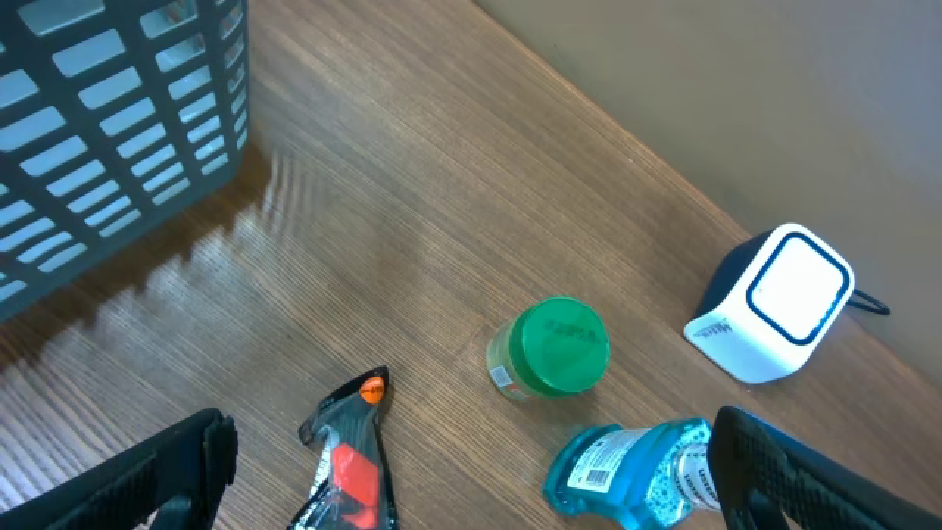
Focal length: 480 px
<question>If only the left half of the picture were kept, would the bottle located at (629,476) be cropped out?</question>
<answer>Yes</answer>
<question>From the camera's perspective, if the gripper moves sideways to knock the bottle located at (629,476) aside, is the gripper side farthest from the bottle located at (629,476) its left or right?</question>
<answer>Left</answer>
